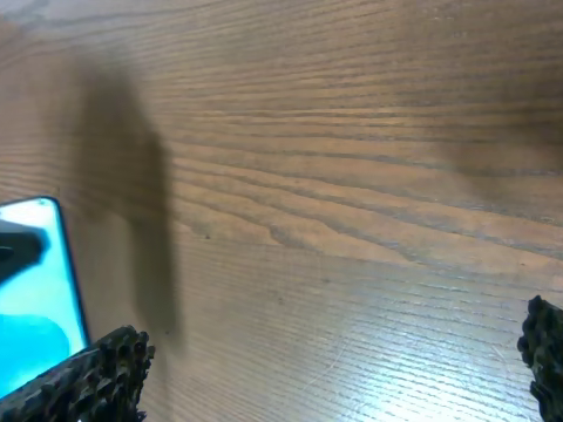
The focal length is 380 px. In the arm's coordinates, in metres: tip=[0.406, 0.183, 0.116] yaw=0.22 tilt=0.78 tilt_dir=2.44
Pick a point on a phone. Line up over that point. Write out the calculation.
Phone: at (19, 322)
Where the gripper would land: (440, 309)
Error right in the picture ≈ -0.238 m
Error up in the picture ≈ -0.013 m
Picture right, in the arm's axes = (cos(yaw), sin(yaw)) = (cos(0.22), sin(0.22)) = (0.976, 0.218)
Picture up, in the arm's axes = (-sin(yaw), cos(yaw)) = (-0.218, 0.976)
Move = error right × picture right + error up × picture up = -0.238 × (0.976, 0.218) + (-0.013) × (-0.218, 0.976) = (-0.229, -0.065) m
Target = tip + move = (0.406, 0.183) + (-0.229, -0.065) = (0.177, 0.118) m
Distance to move = √((-0.229)² + (-0.065)²) = 0.238 m
Lined up before moving (within 0.02 m)? 0.238 ≥ 0.02, so no
